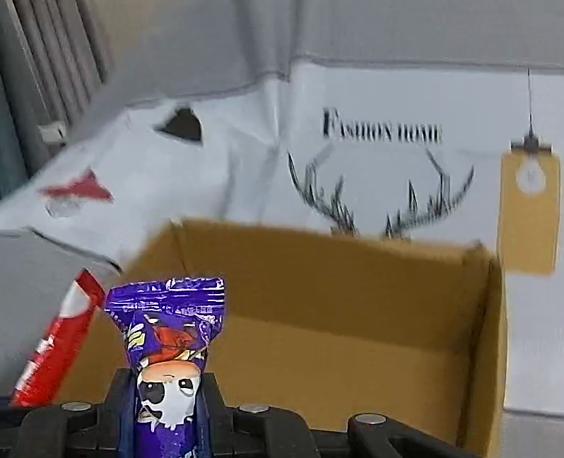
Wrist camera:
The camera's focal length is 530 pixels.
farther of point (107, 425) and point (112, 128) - point (112, 128)
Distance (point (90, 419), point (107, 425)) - 0.4 centimeters
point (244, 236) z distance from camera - 44.2 centimeters
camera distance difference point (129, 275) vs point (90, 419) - 31.2 centimeters
